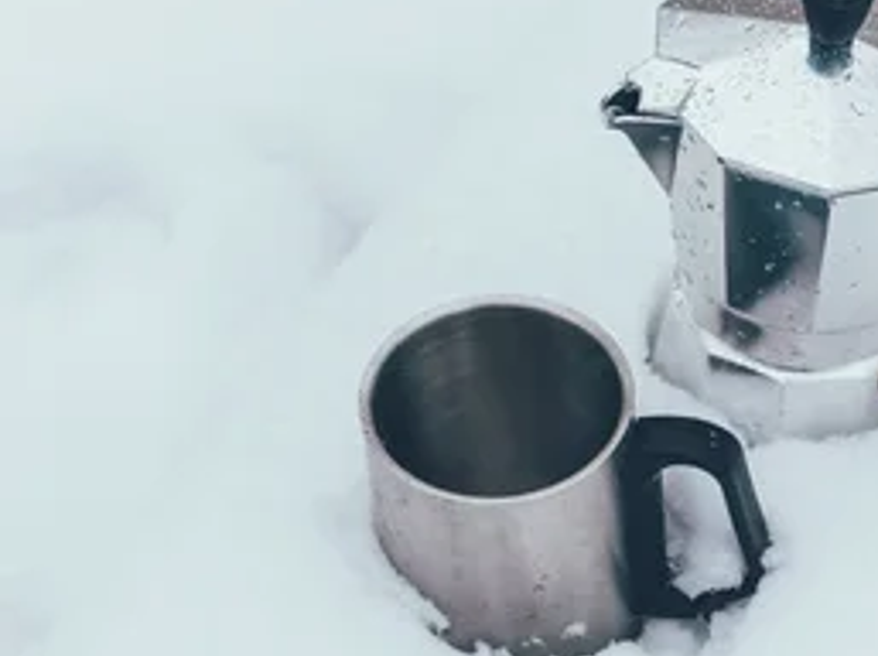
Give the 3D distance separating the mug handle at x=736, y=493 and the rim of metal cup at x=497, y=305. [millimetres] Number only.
89

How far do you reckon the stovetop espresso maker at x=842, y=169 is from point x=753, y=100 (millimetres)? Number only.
35

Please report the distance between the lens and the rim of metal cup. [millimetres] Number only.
821

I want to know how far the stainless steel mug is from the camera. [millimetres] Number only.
867

